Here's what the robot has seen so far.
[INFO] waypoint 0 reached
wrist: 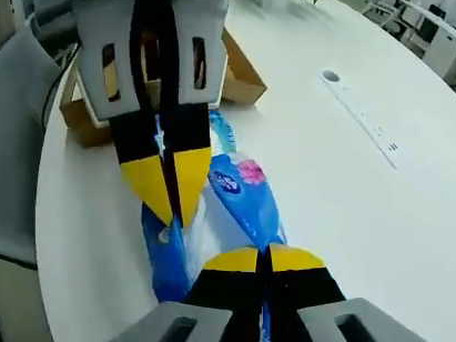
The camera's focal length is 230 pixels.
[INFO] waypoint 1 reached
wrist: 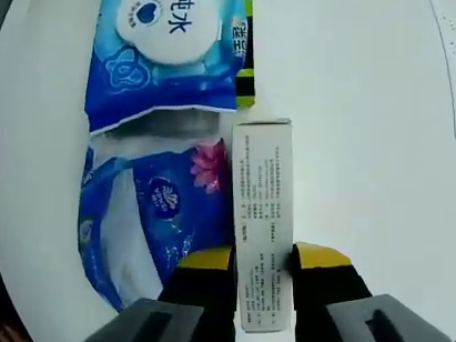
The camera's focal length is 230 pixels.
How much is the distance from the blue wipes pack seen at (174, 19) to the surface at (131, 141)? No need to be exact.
8 cm

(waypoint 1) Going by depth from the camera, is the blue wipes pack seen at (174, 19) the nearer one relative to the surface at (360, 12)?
Yes

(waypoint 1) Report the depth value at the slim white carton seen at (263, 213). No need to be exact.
11 cm

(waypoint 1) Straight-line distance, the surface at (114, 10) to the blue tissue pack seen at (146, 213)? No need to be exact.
14 cm

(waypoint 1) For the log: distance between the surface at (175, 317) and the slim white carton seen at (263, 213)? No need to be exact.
7 cm

